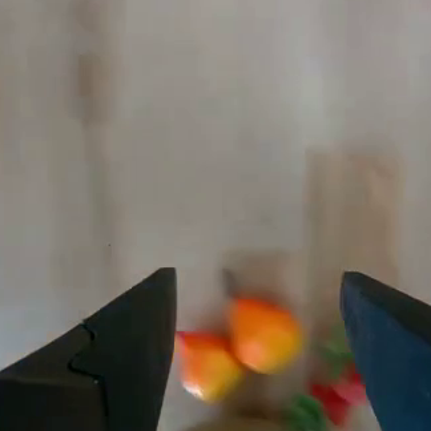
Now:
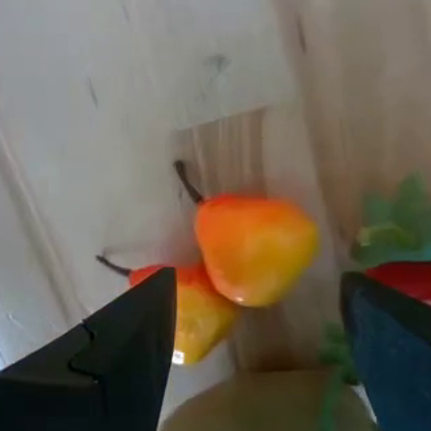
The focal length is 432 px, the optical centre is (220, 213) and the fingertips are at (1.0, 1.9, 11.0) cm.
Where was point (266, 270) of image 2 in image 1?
[269, 351]
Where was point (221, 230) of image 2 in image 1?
[245, 320]
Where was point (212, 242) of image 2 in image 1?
[238, 326]
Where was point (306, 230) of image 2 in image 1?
[296, 333]
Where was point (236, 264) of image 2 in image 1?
[251, 343]
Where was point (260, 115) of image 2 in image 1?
[281, 254]
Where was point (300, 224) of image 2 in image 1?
[293, 328]
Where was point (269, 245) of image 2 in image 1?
[273, 336]
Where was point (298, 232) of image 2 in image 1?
[291, 333]
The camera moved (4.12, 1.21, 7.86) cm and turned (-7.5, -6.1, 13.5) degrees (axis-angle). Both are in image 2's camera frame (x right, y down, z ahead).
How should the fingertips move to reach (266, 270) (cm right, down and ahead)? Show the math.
In image 1: (269, 351)
Lens distortion: small
Corrected for the turn = (269, 351) rotated by (7.5, 6.1, -13.5) degrees = (338, 273)
Shift in x = 338 - 266 = 72 px
Pixels from centre = 338 - 220 = 118 px
Depth = (focal length * move right - pixels from centre * move ahead) / shift = (432 * 4.12 - 118 * 7.86) / 72 = (1779.84 - 927.48) / 72 = 852.36 / 72 = 11.8 cm
Right of the camera = (x - centre x) * depth / focal length = (266 - 220) * 11.8 / 432 = 1.3 cm
Down from the camera = (y - centre y) * depth / focal length = (270 - 213) * 11.8 / 432 = 1.6 cm
From the fingertips = (right, down, depth) - fingertips = (1.3, 1.6, 11.8) - (1.0, 1.9, 11.0) = (0.3, -0.3, 0.8) cm
Would the fingertips close on that exact spot? maybe
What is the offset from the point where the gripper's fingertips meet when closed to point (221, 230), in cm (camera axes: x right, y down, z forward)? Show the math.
In image 1: (245, 320)
Lens distortion: small
Corrected for the turn = (245, 320) rotated by (7.5, 6.1, -13.5) degrees = (308, 249)
Shift in x = 308 - 221 = 87 px
Pixels from centre = 308 - 220 = 88 px
Depth = (focal length * move right - pixels from centre * move ahead) / shift = (432 * 4.12 - 88 * 7.86) / 87 = (1779.84 - 691.68) / 87 = 1088.16 / 87 = 12.5 cm
Right of the camera = (x - centre x) * depth / focal length = (221 - 220) * 12.5 / 432 = 0.0 cm
Down from the camera = (y - centre y) * depth / focal length = (230 - 213) * 12.5 / 432 = 0.5 cm
From the fingertips = (right, down, depth) - fingertips = (0.0, 0.5, 12.5) - (1.0, 1.9, 11.0) = (-1.0, -1.4, 1.5) cm
Would the fingertips close on that exact spot? no
